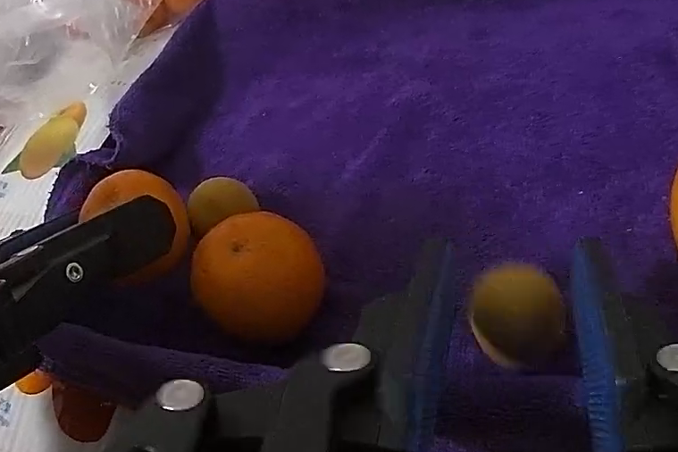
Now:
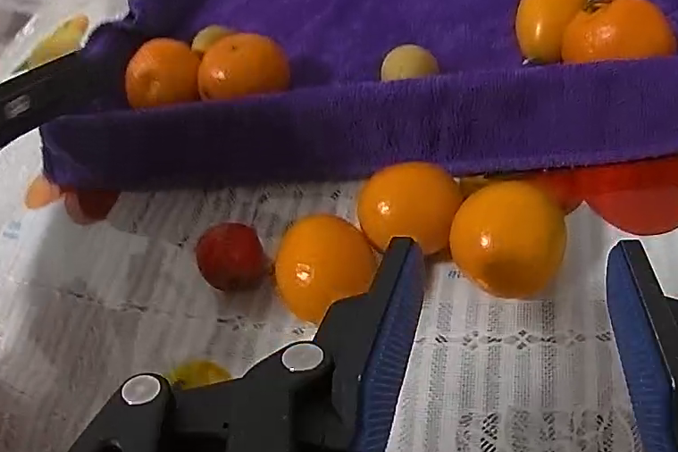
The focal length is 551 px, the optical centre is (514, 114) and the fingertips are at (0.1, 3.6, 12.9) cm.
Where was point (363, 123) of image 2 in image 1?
[460, 427]
